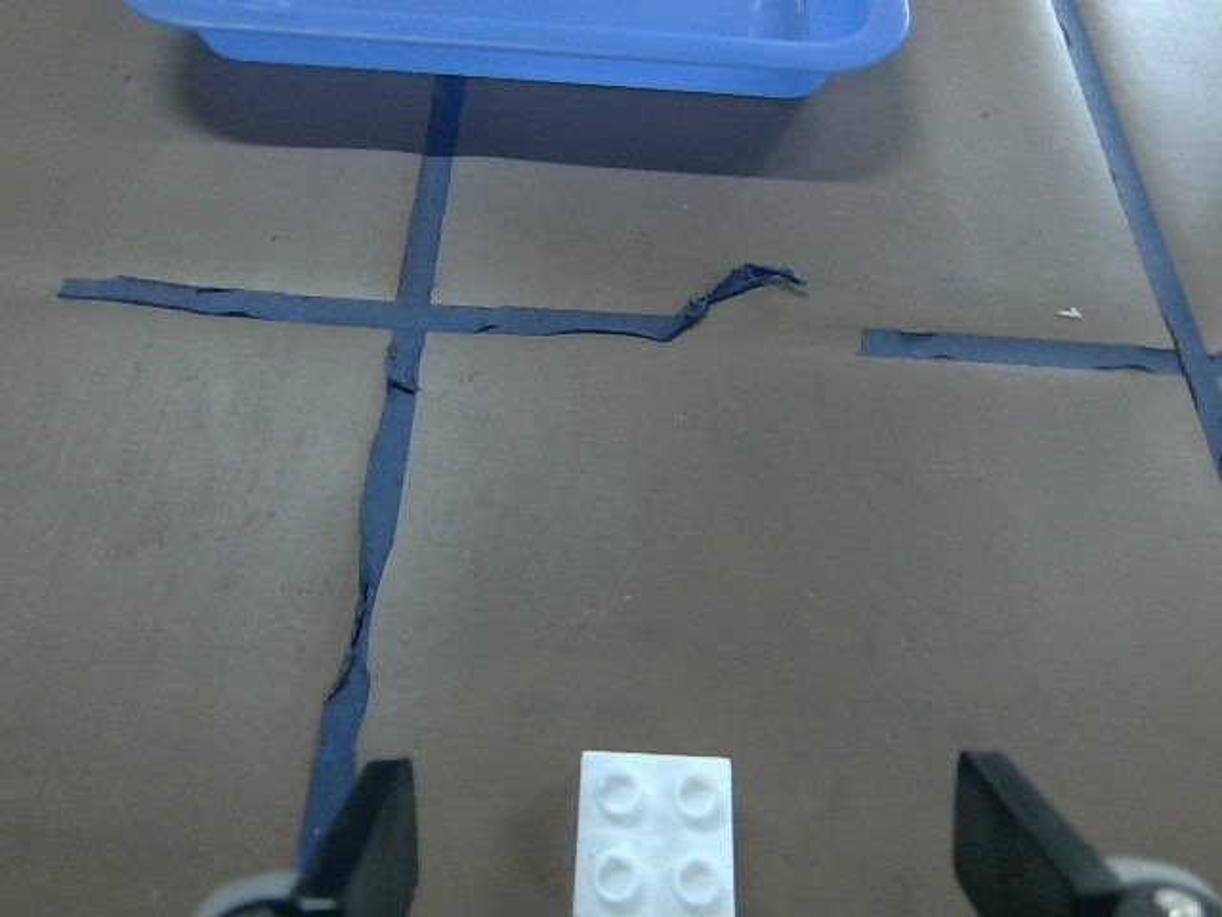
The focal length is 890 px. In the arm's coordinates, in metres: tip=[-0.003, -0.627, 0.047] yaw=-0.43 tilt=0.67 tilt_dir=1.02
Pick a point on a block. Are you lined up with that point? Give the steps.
Block: pixel (655, 812)
Where the gripper would land if lowered straight down: (662, 805)
Error right in the image: about -0.002 m
Error up in the image: about -0.001 m
Image right, in the arm's axes = (cos(yaw), sin(yaw)) = (cos(-0.43), sin(-0.43)) = (0.909, -0.417)
Image up, in the arm's axes = (-sin(yaw), cos(yaw)) = (0.417, 0.909)
Move = error right * image right + error up * image up = -0.002 * (0.909, -0.417) + (-0.001) * (0.417, 0.909) = (-0.002, 0.000) m
Target = tip + move = (-0.003, -0.627) + (-0.002, 0.000) = (-0.005, -0.627) m
Length of the move = sqrt((-0.002)^2 + 0.000^2) = 0.002 m
Lined up (within 0.02 m)? 0.002 < 0.02, so yes
